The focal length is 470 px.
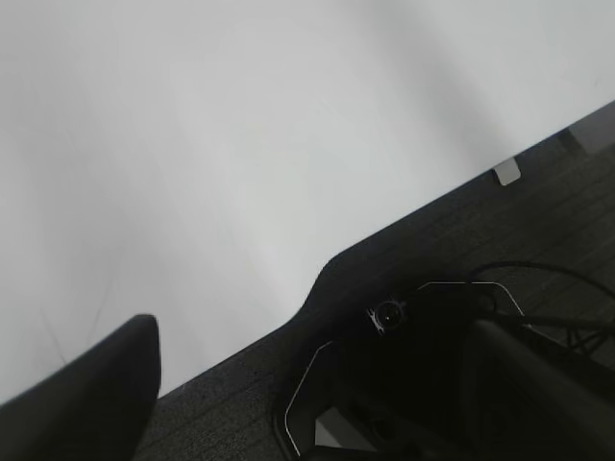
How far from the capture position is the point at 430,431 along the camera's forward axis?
56.6 cm

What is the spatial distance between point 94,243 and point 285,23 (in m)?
0.22

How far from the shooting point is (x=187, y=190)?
1.081 ft

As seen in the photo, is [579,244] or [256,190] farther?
[579,244]

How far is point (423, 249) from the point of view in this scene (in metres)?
1.04

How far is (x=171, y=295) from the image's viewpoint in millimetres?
310

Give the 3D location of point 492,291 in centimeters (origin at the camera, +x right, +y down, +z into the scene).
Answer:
(39.4, 16.4, 101.3)

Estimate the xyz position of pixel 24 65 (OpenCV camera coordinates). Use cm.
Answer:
(-20.1, -10.6, 33.9)

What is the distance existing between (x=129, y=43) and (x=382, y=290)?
767mm

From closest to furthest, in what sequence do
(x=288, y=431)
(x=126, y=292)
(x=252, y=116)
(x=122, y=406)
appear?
(x=122, y=406)
(x=126, y=292)
(x=252, y=116)
(x=288, y=431)

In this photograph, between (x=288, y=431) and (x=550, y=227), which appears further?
(x=550, y=227)

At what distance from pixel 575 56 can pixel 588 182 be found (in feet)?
2.83

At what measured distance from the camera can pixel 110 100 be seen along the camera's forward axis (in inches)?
13.37

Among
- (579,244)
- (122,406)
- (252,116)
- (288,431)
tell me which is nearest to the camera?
(122,406)

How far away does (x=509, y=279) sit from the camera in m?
1.05

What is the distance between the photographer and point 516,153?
370 millimetres

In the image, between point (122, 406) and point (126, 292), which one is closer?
point (122, 406)

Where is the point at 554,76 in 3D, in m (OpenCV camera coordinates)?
(0.203, -0.114, 0.392)

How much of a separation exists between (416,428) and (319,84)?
0.46 m

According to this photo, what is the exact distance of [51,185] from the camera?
319mm

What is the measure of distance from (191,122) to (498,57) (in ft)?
0.83

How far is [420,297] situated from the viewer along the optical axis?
1003 mm

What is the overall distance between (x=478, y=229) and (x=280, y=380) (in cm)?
54.4
